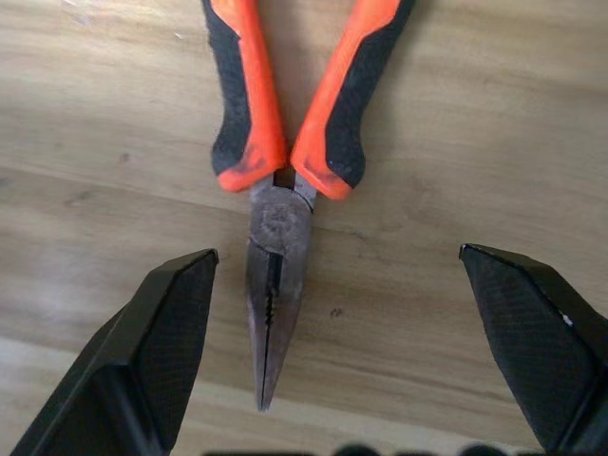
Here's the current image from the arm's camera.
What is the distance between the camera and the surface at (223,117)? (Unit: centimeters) Maybe 9.6 centimeters.
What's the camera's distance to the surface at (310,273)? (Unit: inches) Close to 4.4 inches.
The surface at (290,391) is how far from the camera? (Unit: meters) I'd say 0.120 meters.
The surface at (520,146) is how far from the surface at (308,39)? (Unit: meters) It's about 0.064 meters.
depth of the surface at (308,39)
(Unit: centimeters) Looks like 9.8 centimeters.
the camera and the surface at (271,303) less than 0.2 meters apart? Yes.
